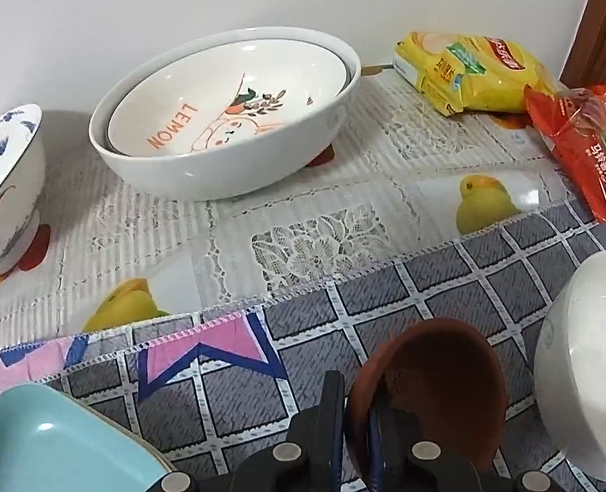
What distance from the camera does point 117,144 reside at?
21.7cm

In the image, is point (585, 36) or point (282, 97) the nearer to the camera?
point (282, 97)

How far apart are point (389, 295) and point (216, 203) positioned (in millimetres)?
135

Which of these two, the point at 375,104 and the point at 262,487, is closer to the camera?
the point at 262,487

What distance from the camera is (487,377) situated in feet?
0.370

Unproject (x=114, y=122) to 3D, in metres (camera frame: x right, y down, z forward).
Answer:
(-0.144, -0.096, 0.233)

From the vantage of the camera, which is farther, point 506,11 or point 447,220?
point 506,11

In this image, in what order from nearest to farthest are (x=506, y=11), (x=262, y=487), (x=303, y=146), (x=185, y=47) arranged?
(x=262, y=487), (x=303, y=146), (x=185, y=47), (x=506, y=11)

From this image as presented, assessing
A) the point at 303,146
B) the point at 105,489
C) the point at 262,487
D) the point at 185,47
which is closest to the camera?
the point at 262,487

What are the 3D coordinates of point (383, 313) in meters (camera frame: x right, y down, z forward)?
(0.043, 0.036, 0.185)

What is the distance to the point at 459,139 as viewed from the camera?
10.86 inches

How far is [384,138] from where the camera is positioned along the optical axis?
0.911ft

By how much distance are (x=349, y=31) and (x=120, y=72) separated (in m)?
0.234

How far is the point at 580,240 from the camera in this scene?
20.3 centimetres

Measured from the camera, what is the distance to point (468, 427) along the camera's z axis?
0.371 feet

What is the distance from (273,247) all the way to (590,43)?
1.867 feet

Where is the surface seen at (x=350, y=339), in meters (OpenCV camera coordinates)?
(0.024, 0.047, 0.176)

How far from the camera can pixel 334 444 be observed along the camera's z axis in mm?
75

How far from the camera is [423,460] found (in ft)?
0.209

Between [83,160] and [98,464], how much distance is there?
0.929 ft

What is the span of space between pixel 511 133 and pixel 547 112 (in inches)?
2.12

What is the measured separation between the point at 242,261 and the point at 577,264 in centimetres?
22.1

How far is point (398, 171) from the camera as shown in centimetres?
25.2
